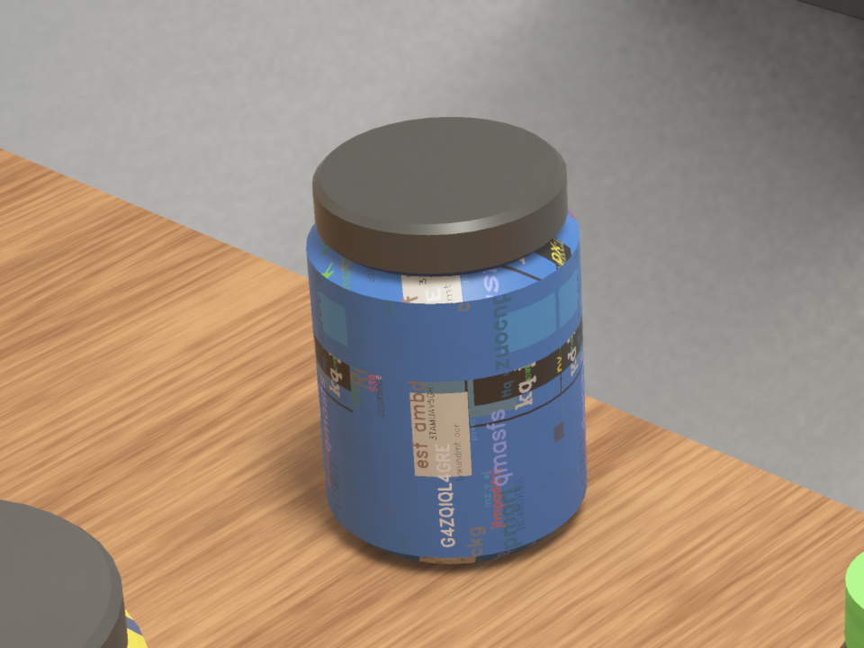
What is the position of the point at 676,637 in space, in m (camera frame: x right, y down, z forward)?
(0.062, 0.080, 0.750)

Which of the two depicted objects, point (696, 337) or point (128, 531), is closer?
point (128, 531)

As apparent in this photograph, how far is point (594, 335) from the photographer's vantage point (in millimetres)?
2363

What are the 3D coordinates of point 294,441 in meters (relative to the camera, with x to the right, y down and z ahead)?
(-0.039, 0.034, 0.843)

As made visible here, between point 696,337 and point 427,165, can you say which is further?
point 696,337

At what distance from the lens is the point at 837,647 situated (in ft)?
2.438

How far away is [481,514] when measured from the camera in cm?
77.1

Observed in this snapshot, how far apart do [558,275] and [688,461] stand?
0.315ft

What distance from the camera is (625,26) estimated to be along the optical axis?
289.3cm

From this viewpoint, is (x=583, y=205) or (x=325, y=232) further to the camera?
(x=583, y=205)

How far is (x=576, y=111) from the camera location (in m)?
2.730

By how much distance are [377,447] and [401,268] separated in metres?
0.054

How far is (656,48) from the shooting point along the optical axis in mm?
2844

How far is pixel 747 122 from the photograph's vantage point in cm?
268.9

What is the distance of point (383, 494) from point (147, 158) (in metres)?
1.941

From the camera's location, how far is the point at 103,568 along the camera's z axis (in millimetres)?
588

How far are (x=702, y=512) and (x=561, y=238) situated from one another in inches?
3.69
